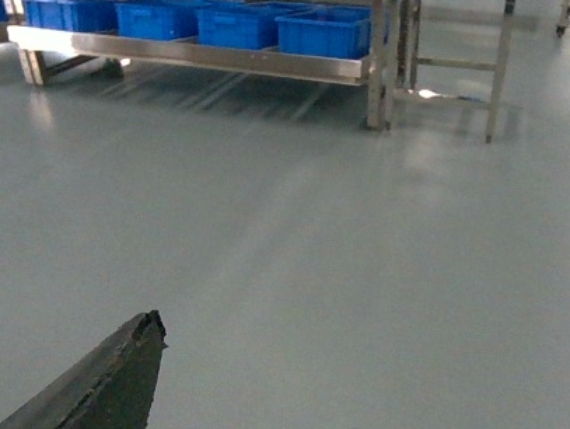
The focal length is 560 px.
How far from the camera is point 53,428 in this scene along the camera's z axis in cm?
7.4

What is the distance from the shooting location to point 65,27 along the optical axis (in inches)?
111.36

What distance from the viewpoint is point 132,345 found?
90 mm

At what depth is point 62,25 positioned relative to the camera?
2832 millimetres

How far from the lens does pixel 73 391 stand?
0.080m

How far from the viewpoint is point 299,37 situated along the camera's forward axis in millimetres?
2408
